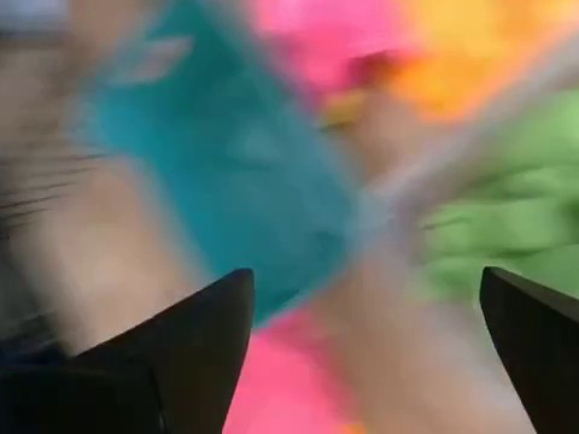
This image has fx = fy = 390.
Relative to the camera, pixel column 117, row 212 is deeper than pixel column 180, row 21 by 19.0 cm.
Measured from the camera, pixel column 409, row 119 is 36.9 cm away.
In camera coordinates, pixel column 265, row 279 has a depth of 43.0 cm.
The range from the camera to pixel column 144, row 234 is 52.8 cm.
